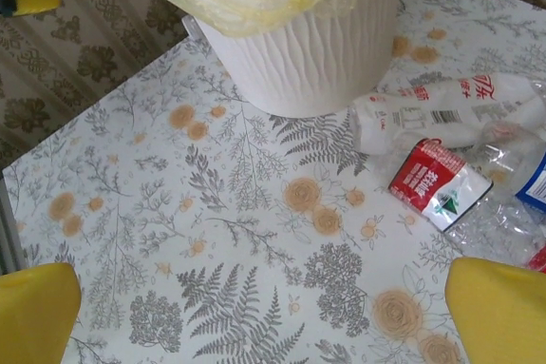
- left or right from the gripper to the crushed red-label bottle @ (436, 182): Right
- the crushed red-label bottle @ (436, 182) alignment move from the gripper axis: 15 centimeters right; 10 centimeters down
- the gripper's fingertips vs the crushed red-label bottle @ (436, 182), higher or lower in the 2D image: Lower
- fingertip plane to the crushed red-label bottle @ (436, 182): 20 centimeters
